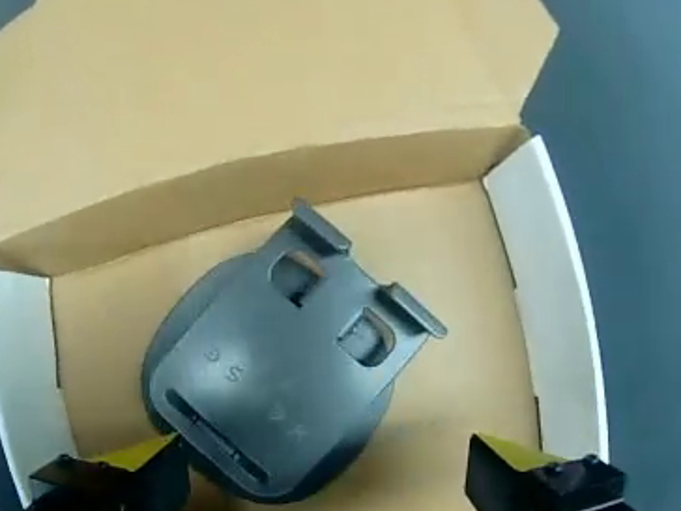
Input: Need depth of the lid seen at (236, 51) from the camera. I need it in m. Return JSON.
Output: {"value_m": 0.121}
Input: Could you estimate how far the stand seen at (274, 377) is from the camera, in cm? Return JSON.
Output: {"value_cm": 11.9}
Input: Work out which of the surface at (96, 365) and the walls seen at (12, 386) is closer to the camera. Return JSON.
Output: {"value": "walls seen at (12, 386)"}
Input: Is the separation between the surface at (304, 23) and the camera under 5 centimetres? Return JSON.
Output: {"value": false}
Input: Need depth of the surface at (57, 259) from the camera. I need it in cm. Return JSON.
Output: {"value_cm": 12.5}
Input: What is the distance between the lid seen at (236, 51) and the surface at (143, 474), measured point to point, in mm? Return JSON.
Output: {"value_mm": 132}
